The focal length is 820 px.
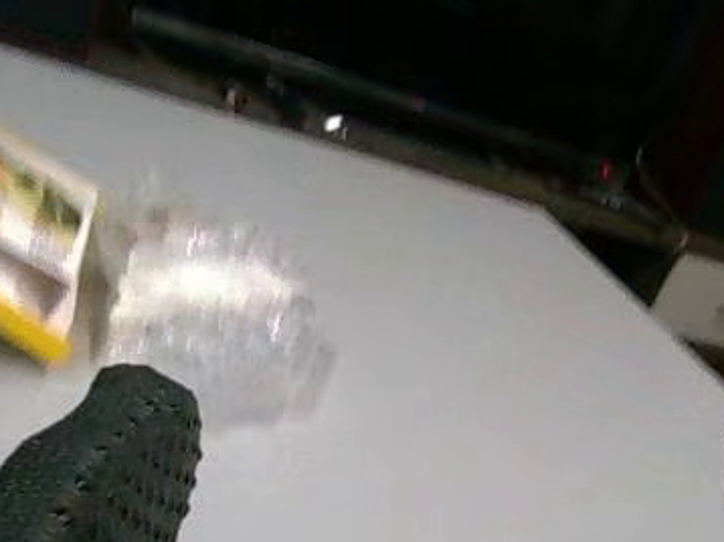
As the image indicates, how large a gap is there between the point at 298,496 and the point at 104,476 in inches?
11.06

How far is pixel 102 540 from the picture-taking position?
70 mm

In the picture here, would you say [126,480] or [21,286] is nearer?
[126,480]

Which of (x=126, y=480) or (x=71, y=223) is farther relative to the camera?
(x=71, y=223)

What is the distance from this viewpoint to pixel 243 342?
1.296ft

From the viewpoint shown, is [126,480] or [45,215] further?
[45,215]

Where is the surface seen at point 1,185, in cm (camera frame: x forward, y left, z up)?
(39.7, 16.7, 3.9)

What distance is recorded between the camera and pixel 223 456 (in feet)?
1.16

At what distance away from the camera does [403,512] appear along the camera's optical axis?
0.35 m

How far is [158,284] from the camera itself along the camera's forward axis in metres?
0.41

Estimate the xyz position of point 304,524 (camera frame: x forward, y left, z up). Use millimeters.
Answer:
(327, 23, -103)

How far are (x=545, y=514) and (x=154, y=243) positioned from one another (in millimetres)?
236

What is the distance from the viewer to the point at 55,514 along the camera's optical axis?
6.6cm

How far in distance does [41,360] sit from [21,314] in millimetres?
33

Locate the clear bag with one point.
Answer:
[213,300]

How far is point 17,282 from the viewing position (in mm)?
359

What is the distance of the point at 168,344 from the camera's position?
0.39 metres
